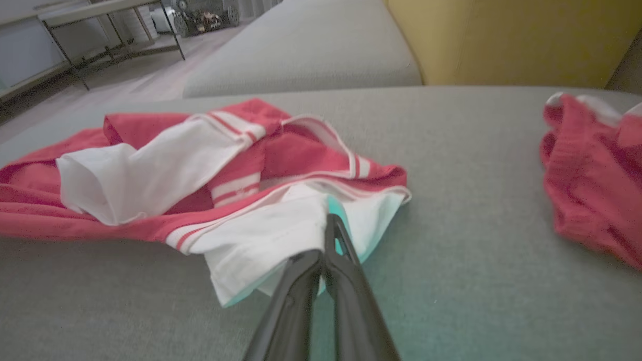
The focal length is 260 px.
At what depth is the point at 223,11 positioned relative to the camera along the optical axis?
2904 millimetres

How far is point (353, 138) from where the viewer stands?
26.2 cm

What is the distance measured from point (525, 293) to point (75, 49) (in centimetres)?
297.0

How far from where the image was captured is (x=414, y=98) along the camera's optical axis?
0.33m

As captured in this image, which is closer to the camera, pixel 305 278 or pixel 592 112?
pixel 305 278

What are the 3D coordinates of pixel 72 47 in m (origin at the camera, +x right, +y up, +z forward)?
(-1.920, 1.029, 1.973)

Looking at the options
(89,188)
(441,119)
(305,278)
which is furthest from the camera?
(441,119)

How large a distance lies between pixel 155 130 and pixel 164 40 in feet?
11.18

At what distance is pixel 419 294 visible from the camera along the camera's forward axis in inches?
5.61

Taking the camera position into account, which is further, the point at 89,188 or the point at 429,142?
the point at 429,142

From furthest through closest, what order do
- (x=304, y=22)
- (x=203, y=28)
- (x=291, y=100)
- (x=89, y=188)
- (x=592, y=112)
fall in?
(x=203, y=28) > (x=304, y=22) > (x=291, y=100) > (x=592, y=112) > (x=89, y=188)

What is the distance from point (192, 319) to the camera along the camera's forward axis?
0.15 meters

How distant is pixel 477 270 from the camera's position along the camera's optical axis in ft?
0.49

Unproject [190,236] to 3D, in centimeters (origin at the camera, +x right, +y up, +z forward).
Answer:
(-7.2, -3.1, 13.9)

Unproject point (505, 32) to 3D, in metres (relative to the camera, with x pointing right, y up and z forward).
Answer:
(0.296, 0.237, 0.422)

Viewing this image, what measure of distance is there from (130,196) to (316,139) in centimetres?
14.4

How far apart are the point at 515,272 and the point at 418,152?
0.12m

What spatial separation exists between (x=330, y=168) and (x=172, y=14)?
3.50m

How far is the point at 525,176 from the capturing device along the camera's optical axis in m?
0.20

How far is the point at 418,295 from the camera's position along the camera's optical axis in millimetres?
142

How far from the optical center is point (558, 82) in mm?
455

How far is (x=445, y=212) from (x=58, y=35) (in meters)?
2.83

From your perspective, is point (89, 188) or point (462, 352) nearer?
point (462, 352)
